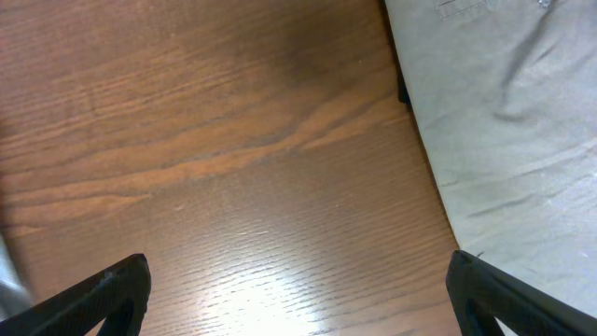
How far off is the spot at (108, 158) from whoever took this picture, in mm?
271 mm
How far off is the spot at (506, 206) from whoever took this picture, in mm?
237 mm
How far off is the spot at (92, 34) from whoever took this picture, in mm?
270 mm
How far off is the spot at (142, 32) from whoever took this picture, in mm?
270 mm
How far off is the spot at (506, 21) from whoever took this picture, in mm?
227 mm
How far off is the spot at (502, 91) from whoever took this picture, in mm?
227 mm
